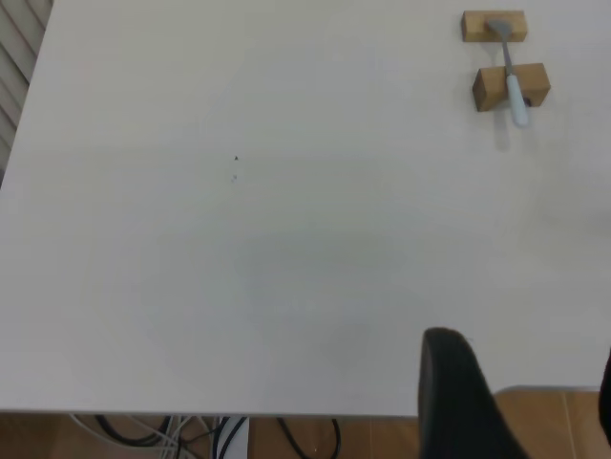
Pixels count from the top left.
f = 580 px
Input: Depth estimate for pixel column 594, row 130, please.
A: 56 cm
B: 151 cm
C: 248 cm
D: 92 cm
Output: A
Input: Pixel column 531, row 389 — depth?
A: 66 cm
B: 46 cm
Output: B
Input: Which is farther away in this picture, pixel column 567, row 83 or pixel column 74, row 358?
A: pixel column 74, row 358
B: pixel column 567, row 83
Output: B
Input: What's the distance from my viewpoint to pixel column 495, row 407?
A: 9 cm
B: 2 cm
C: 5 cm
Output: A
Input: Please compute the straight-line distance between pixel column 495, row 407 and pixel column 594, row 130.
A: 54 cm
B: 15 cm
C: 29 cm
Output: A
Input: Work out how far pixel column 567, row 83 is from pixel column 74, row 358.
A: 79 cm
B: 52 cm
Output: B
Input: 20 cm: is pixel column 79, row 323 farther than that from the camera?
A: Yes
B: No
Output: A
